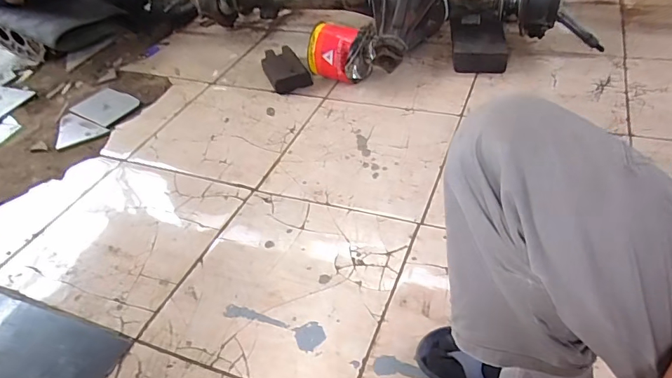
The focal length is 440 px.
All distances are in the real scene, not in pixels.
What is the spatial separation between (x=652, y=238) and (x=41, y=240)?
113.2 cm

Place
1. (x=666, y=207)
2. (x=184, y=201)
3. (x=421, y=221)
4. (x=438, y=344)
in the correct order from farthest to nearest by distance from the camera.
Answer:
(x=184, y=201)
(x=421, y=221)
(x=438, y=344)
(x=666, y=207)

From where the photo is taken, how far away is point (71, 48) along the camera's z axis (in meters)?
1.574

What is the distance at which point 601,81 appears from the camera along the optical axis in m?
1.191

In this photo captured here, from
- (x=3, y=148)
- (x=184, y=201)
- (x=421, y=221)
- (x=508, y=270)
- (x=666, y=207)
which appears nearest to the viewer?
(x=666, y=207)

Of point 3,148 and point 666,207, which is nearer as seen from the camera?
point 666,207

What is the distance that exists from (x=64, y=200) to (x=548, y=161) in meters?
1.115

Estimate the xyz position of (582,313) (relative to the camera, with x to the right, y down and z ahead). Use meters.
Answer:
(0.222, 0.112, 0.373)

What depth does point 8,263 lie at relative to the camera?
0.976m

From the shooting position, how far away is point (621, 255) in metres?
0.344

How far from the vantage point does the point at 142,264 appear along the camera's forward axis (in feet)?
3.057

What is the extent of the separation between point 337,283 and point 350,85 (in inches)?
28.57

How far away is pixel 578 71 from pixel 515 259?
1091 mm

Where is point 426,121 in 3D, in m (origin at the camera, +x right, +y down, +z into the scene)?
(0.251, -0.183, 1.182)

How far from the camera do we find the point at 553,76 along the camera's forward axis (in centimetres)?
126.6

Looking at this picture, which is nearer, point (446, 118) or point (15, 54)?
point (446, 118)

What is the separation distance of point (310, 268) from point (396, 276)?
170mm

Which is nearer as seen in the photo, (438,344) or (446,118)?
(438,344)

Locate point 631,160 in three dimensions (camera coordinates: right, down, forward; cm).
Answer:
(24.6, -2.4, 34.5)

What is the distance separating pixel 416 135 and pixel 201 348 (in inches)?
27.85

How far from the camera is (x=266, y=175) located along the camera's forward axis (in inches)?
43.52

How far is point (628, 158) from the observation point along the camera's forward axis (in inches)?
13.63

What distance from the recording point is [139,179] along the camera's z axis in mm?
1137
